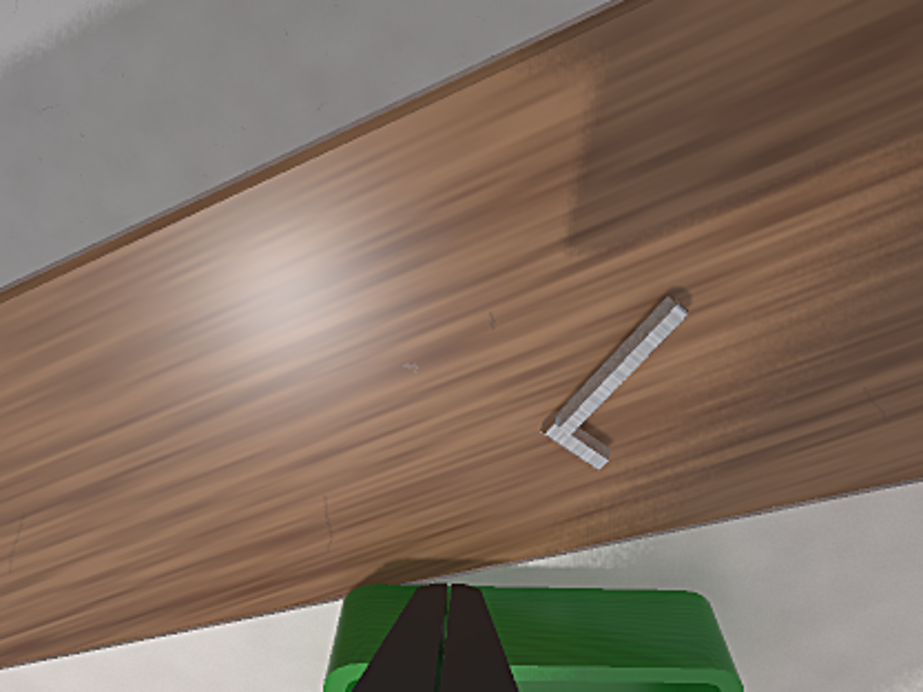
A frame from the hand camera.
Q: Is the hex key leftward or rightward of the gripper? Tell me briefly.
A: Confirmed: right.
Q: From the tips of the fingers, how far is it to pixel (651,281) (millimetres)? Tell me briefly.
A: Around 91mm to pixel (651,281).
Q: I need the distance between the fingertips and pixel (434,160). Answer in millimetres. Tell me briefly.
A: 90mm, roughly.
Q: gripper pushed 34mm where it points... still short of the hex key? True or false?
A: True.
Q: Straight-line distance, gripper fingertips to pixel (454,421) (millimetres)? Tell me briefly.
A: Around 79mm to pixel (454,421).
